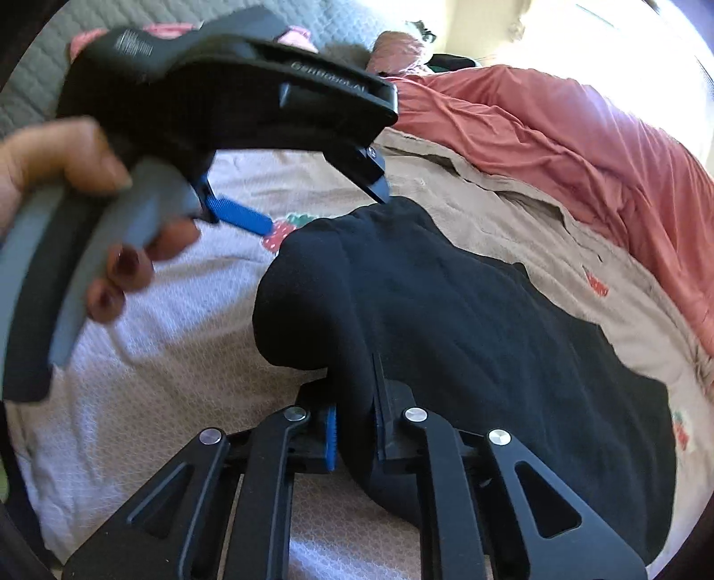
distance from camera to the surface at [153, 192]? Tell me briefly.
About 2.9 inches from the camera.
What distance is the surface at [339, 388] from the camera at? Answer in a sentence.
The surface at [339, 388] sits about 3.6 inches away.
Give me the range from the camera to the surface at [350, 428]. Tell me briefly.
Somewhere near 3.5 inches.
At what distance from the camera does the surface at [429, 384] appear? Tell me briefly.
Looks like 5.3 inches.
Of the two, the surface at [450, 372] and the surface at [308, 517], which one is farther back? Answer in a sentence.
I'd go with the surface at [450, 372].
